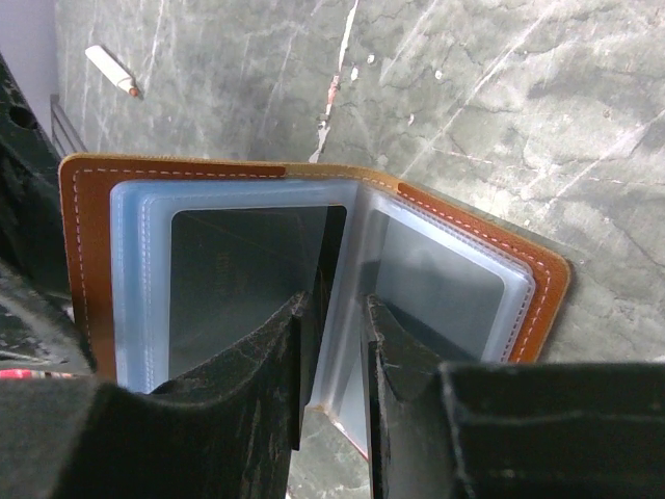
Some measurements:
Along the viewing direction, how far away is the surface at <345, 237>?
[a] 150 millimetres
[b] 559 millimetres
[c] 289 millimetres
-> a
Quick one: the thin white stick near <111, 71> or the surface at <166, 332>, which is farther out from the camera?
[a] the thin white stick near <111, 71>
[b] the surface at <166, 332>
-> a
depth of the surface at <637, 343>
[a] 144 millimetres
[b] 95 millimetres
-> b
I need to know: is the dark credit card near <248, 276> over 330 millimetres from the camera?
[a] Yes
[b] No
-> b
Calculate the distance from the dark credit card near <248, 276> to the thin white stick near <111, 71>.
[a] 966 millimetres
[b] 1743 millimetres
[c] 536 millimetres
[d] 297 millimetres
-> d
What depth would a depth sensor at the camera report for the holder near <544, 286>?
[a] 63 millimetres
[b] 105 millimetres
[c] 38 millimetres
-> b
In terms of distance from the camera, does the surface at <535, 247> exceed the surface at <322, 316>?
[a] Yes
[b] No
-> b
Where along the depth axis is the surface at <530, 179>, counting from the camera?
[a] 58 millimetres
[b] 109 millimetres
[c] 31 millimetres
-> b
